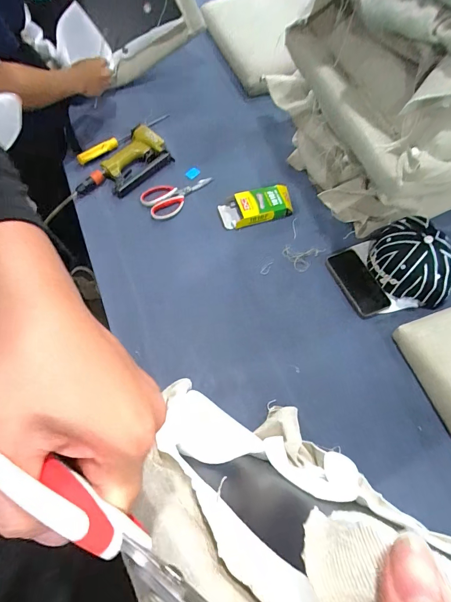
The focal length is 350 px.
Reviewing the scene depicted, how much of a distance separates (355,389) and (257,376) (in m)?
0.19

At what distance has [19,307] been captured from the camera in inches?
7.14

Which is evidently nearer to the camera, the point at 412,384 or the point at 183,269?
the point at 412,384

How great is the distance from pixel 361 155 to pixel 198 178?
1.398 ft

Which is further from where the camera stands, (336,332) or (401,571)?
(336,332)

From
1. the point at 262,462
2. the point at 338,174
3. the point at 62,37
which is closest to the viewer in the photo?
the point at 262,462

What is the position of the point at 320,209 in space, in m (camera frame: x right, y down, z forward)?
(0.230, -0.223, 0.851)

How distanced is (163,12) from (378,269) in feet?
2.71

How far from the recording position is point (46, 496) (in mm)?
130

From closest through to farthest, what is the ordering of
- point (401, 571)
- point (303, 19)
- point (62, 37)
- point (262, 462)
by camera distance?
point (401, 571) < point (262, 462) < point (303, 19) < point (62, 37)

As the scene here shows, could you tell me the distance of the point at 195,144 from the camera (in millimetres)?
1043

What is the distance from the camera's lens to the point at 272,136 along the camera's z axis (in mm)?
1018

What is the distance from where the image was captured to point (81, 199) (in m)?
0.88

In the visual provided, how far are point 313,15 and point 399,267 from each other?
0.49 m

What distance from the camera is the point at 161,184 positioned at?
89.9 centimetres

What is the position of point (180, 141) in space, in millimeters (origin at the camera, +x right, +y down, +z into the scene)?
(-134, -478, 1051)

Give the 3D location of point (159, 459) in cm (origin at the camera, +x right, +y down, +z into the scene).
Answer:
(-6.4, 15.3, 33.7)

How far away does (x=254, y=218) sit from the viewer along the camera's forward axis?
83.2 centimetres

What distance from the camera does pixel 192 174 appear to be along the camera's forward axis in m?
0.91

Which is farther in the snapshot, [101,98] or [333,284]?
[101,98]

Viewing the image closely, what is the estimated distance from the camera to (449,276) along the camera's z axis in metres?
0.71

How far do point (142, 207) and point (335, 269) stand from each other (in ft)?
1.63

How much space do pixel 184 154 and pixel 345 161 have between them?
53.7 cm
